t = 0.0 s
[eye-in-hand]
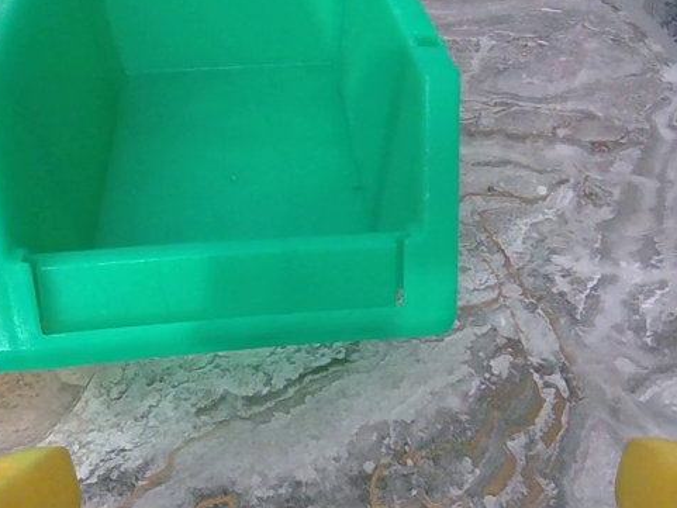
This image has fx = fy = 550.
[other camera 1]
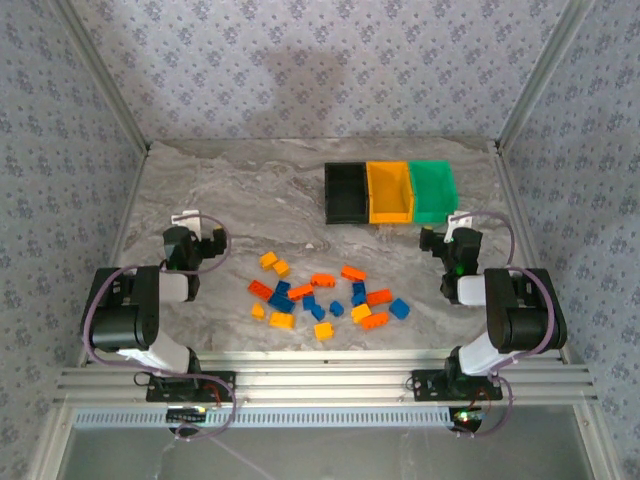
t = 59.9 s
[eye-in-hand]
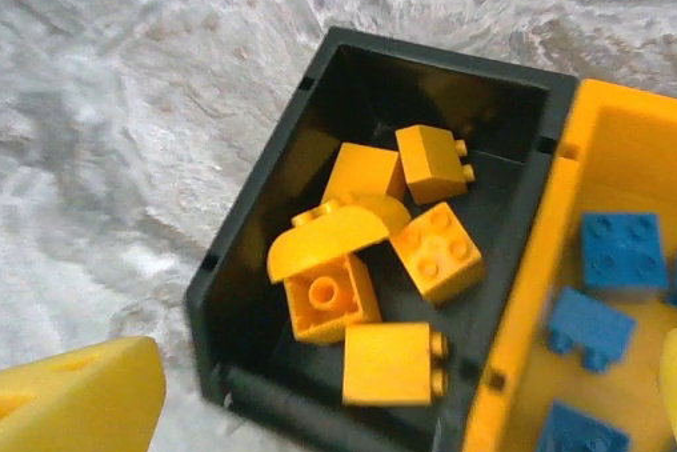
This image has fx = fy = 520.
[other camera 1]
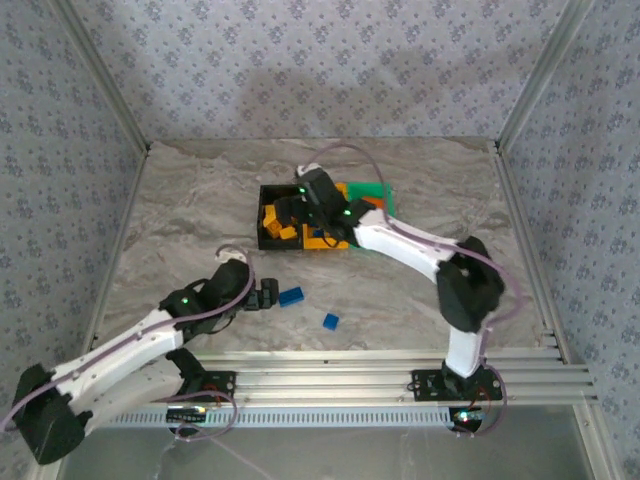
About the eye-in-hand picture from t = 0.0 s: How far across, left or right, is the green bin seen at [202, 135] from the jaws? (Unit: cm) Approximately 6.0 cm left.
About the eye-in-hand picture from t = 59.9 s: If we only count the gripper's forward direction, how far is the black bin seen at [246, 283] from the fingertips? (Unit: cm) About 11.6 cm, forward only.
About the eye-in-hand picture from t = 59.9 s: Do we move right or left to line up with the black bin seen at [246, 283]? It's left for the black bin seen at [246, 283].
